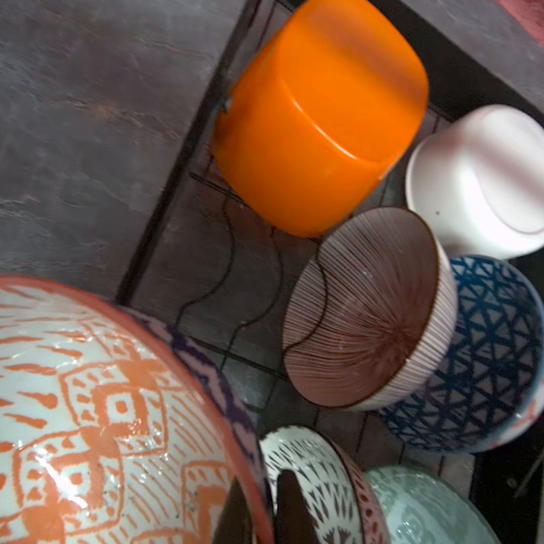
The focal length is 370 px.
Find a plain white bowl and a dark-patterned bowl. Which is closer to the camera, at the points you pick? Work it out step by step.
Plain white bowl: pixel (485, 178), depth ≈ 24.4 cm
Dark-patterned bowl: pixel (341, 539), depth ≈ 15.5 cm
Compare the depths: 15.5 < 24.4
Closer: dark-patterned bowl
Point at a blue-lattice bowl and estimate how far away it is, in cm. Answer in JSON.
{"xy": [493, 356], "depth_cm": 24.4}
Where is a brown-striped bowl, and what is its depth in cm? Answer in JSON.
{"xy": [360, 316], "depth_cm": 25.1}
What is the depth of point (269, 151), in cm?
19.8
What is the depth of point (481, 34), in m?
0.383
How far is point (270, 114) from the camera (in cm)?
18.5
